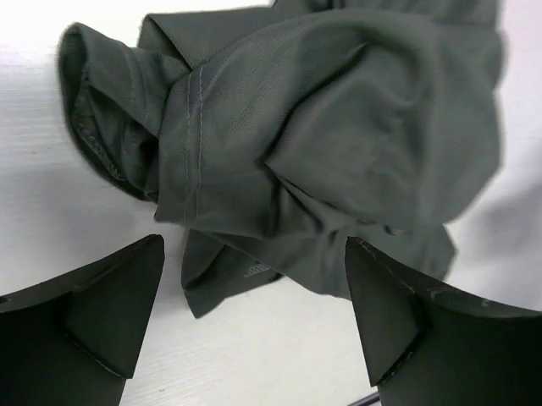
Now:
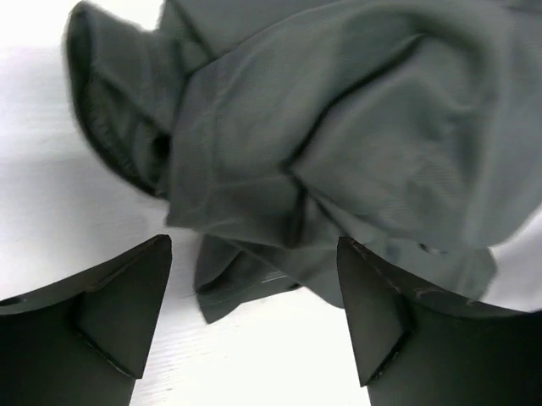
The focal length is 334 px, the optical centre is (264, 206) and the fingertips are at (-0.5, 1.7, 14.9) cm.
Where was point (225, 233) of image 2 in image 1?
[210, 227]
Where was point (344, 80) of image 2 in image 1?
[305, 84]
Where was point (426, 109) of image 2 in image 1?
[376, 106]
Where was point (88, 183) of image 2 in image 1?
[76, 190]
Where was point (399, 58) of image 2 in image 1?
[350, 64]
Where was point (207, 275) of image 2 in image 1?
[194, 271]
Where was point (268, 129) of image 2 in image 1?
[243, 130]
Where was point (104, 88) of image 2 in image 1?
[93, 100]
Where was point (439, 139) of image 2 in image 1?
[389, 132]
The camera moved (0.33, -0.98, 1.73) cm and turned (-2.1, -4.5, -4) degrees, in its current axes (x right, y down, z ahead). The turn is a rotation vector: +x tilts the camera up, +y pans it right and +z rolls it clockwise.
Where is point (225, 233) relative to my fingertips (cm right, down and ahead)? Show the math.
In image 1: (210, 227)
Lens distortion: small
Corrected for the turn = (210, 227) rotated by (2.1, 4.5, 4) degrees = (236, 212)
Shift in y = 212 − 233 = -21 px
Pixels from centre = 212 − 206 = 6 px
Depth = (focal length × move down − pixels from centre × move ahead) / shift = (334 × (-0.98) − 6 × 1.73) / (-21) = (-327.32 − 10.38) / (-21) = -337.7 / (-21) = 16.1 cm
Right of the camera = (x − centre x) × depth / focal length = (225 − 264) × 16.1 / 334 = -1.9 cm
Down from the camera = (y − centre y) × depth / focal length = (233 − 206) × 16.1 / 334 = 1.3 cm
Offset = (right, down, depth) − fingertips = (-1.9, 1.3, 16.1) − (-0.5, 1.7, 14.9) = (-1.4, -0.4, 1.2) cm
If I closed now, would that point be between the fingertips? maybe
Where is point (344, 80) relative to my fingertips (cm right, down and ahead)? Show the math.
In image 1: (305, 84)
Lens distortion: small
Corrected for the turn = (305, 84) rotated by (2.1, 4.5, 4) degrees = (342, 72)
Shift in y = 72 − 80 = -8 px, too small to triangulate
Depth ≈ 13.1 cm
Right of the camera = (x − centre x) × depth / focal length = (344 − 264) × 13.1 / 334 = 3.1 cm
Down from the camera = (y − centre y) × depth / focal length = (80 − 206) × 13.1 / 334 = -4.9 cm
Offset = (right, down, depth) − fingertips = (3.1, -4.9, 13.1) − (-0.5, 1.7, 14.9) = (3.6, -6.6, -1.8) cm
If I closed now, would that point be between the fingertips? no
